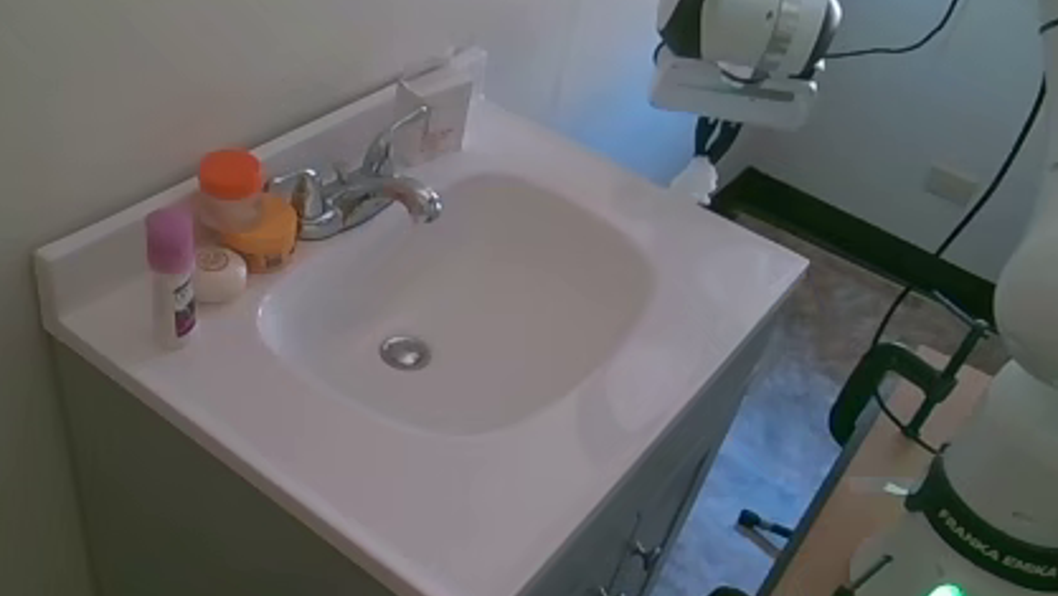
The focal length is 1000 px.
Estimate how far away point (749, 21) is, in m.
1.00
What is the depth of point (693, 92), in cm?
119.8
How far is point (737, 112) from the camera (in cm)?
121.3
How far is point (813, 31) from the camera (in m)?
1.00
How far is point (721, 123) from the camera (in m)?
1.24
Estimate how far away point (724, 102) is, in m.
1.21
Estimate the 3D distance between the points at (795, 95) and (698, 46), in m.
0.24
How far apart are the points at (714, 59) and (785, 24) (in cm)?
7.5
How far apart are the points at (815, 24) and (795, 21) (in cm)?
2.1
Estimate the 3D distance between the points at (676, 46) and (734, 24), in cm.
6.2
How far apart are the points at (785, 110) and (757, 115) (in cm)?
3.2
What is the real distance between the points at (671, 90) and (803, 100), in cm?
15.6
